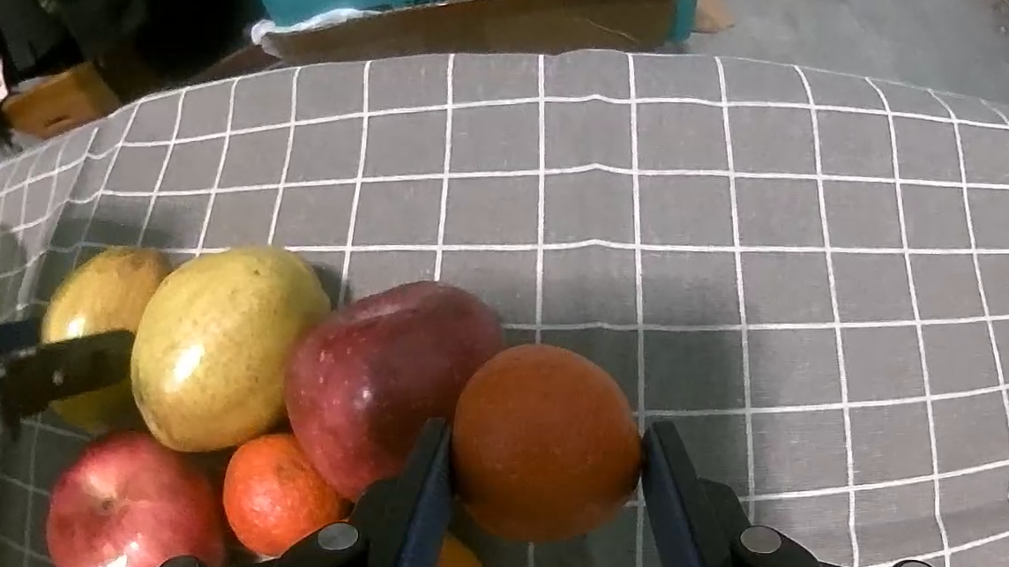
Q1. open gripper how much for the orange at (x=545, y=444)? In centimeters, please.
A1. Roughly 3.7 cm.

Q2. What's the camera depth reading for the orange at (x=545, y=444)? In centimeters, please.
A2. Roughly 10.0 cm.

